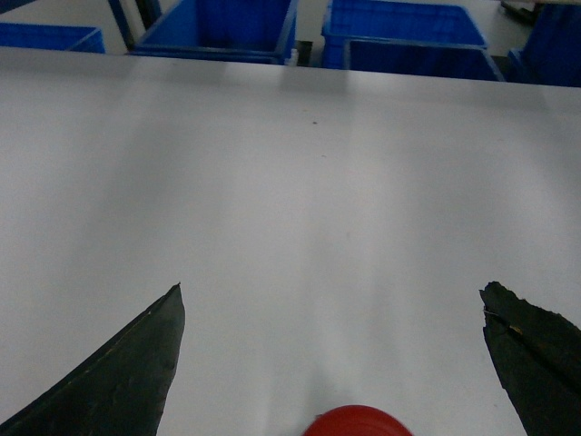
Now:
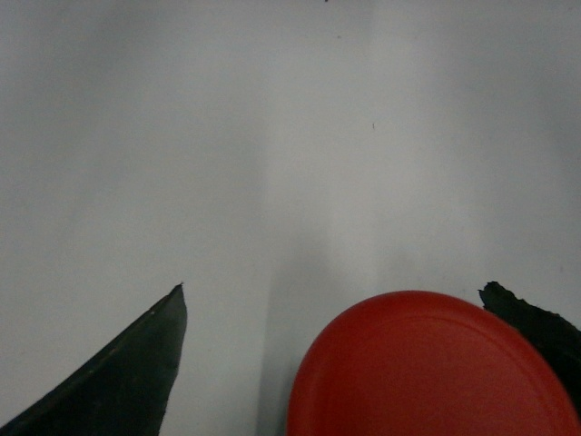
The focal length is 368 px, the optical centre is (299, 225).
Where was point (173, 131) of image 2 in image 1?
[180, 230]
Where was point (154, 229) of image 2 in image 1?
hidden
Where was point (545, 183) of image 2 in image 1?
[445, 275]
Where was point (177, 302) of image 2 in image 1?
on the gripper
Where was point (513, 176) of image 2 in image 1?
[424, 270]
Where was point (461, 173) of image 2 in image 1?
[388, 268]
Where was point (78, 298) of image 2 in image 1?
hidden
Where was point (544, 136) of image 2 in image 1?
[447, 239]
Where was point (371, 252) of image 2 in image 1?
[322, 328]
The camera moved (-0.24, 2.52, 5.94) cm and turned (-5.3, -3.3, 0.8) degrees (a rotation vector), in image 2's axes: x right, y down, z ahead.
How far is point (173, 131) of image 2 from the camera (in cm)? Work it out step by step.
Same point in image 1: (180, 230)
Lens distortion: small
Without the rotation = (180, 230) rotated by (5.3, 3.3, -0.8) degrees = (203, 198)
Shift in y = 198 - 131 = 67 px
Pixels from centre = 198 - 225 = -27 px
Depth = (focal length * move down - pixels from centre * move ahead) / shift = (368 * 2.52 - (-27) * 5.94) / 67 = (927.36 - (-160.38)) / 67 = 1087.74 / 67 = 16.2 cm
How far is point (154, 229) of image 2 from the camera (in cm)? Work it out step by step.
Same point in image 1: hidden, so can't triangulate
Depth by eye: about 13.8 cm
